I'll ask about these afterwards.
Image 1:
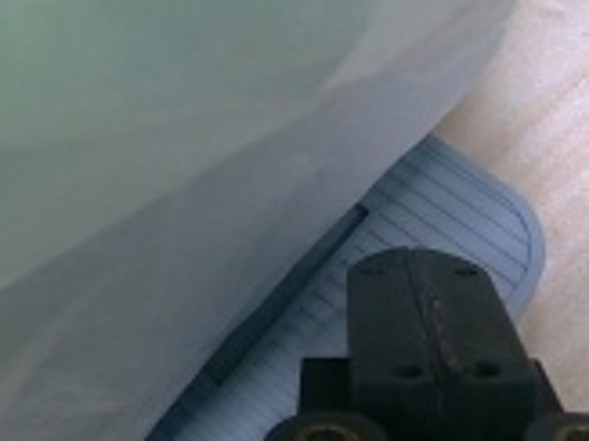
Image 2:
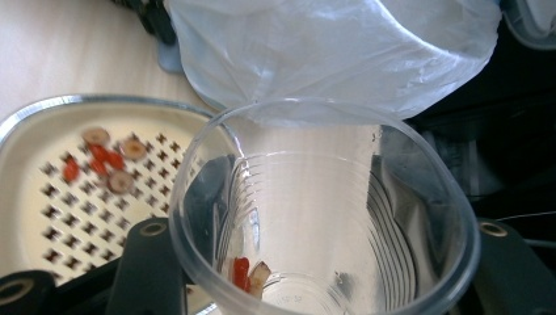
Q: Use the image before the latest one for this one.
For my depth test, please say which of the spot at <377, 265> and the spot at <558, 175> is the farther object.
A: the spot at <558, 175>
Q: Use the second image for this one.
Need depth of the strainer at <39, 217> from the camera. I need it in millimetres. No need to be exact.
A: 163 millimetres
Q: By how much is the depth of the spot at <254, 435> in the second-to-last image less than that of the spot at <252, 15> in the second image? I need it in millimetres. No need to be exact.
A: 81 millimetres
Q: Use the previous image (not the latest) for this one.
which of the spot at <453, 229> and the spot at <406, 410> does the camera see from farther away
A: the spot at <453, 229>
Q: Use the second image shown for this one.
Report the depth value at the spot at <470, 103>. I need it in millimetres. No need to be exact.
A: 1424 millimetres
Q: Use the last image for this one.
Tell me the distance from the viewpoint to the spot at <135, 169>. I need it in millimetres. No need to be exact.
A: 195 millimetres
